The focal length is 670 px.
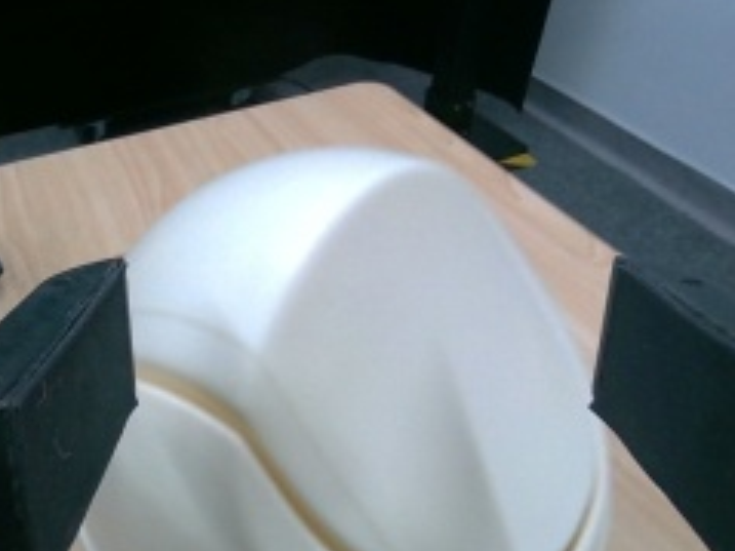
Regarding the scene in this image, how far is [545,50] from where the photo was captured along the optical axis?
1.753 metres

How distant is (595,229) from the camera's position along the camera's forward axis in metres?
1.467

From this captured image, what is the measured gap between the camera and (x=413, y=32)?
1570mm

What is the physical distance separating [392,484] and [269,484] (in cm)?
2.2

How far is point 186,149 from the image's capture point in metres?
0.512

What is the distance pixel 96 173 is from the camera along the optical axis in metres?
0.480

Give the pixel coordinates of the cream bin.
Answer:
(352,395)

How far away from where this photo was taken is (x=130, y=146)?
20.11 inches

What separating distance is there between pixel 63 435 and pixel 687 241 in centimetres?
154.7

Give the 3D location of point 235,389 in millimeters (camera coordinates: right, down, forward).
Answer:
(-22, 19, 109)

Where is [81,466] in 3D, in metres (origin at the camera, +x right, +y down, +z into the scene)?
(-0.034, 0.023, 0.077)

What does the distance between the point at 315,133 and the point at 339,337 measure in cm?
44.5

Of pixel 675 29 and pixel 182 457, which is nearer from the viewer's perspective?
pixel 182 457

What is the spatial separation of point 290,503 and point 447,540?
0.102 ft

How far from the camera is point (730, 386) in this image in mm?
77

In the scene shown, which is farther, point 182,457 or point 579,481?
point 579,481

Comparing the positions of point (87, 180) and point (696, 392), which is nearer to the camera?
point (696, 392)

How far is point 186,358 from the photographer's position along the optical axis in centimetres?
10.6
